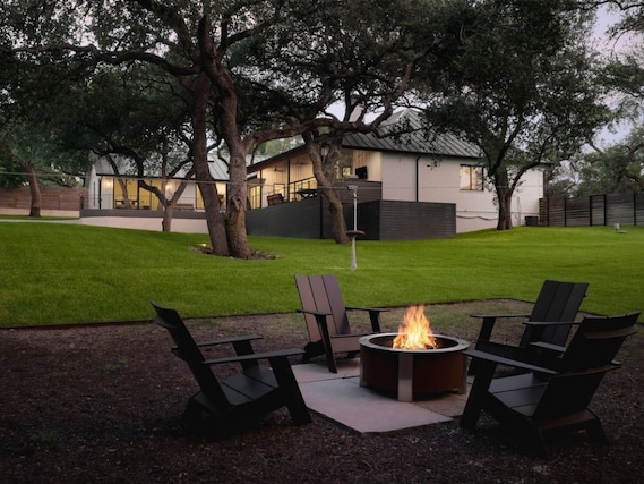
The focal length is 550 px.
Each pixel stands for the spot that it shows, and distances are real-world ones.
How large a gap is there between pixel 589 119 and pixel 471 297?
1348 cm

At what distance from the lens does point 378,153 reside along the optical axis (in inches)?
1177

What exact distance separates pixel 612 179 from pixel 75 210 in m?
38.9

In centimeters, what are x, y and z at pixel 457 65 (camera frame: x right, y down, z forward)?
(394, -513, 1618)

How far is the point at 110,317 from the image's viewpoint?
9065 mm

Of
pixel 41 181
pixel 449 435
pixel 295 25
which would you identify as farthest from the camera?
pixel 41 181

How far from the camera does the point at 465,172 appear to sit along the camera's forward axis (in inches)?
1279

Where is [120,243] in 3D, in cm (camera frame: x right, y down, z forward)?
(-645, 4, 1764)

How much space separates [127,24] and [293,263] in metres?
8.16

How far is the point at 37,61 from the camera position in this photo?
51.8 feet

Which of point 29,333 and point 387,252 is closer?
point 29,333

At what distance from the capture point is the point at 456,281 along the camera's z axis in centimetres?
1381

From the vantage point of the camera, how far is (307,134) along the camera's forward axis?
22.9 m

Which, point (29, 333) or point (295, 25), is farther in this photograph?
point (295, 25)

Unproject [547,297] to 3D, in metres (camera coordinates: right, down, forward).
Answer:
(2.37, 0.58, 5.88)

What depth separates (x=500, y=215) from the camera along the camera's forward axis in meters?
30.4

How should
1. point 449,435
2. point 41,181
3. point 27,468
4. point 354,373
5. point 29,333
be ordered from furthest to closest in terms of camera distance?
1. point 41,181
2. point 29,333
3. point 354,373
4. point 449,435
5. point 27,468

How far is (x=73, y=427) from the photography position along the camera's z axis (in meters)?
4.04

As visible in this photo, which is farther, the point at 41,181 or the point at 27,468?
the point at 41,181

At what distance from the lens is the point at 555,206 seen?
3334 cm

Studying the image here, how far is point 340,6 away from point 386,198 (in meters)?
13.6

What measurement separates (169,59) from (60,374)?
1794cm

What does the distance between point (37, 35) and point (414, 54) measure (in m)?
11.5
